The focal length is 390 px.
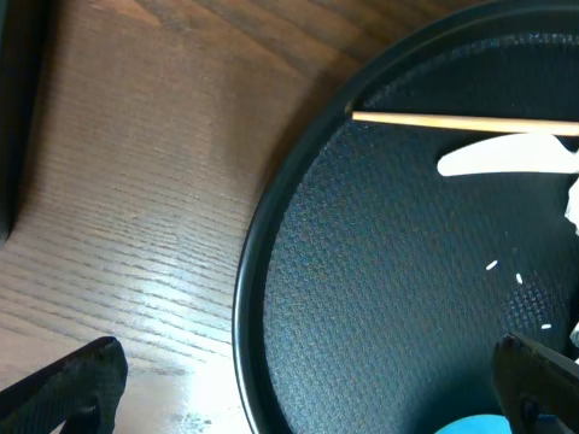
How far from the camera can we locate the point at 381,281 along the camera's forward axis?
229 mm

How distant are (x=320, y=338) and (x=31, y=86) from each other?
202mm

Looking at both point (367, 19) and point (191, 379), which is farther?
point (191, 379)

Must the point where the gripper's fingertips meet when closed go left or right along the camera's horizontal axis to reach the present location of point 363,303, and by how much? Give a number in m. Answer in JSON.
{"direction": "right", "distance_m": 0.040}

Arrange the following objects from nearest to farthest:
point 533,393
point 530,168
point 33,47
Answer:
point 533,393 < point 33,47 < point 530,168

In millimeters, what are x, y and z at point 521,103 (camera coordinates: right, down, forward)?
(134, -66, 218)

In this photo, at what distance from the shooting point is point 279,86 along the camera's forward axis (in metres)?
0.21

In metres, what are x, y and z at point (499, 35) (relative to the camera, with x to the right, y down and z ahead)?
(0.115, -0.100, 0.207)

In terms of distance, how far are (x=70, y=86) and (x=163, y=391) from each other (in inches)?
6.94

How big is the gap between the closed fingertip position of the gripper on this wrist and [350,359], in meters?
0.15

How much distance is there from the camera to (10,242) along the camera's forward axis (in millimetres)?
215

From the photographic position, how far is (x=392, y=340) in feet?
0.77

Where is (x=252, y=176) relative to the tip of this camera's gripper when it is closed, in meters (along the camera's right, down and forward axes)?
(-0.024, -0.056, 0.124)

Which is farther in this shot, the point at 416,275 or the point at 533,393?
the point at 416,275

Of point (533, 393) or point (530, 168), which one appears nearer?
point (533, 393)

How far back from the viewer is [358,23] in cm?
21.0

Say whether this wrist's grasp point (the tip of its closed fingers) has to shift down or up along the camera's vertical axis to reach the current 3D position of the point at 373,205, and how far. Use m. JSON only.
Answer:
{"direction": "up", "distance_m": 0.040}

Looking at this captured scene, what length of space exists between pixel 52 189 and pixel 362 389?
0.691 ft

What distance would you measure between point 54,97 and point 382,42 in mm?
175

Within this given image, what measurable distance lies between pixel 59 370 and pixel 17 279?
0.18 m

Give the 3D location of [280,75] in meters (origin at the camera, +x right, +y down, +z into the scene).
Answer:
(-0.005, -0.076, 0.211)

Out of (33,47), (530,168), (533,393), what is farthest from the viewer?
(530,168)

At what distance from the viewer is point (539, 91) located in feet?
0.71

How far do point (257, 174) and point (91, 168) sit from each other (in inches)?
3.44

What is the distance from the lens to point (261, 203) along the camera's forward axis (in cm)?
20.2

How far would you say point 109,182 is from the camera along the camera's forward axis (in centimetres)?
21.4

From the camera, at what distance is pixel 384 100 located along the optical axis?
8.39 inches
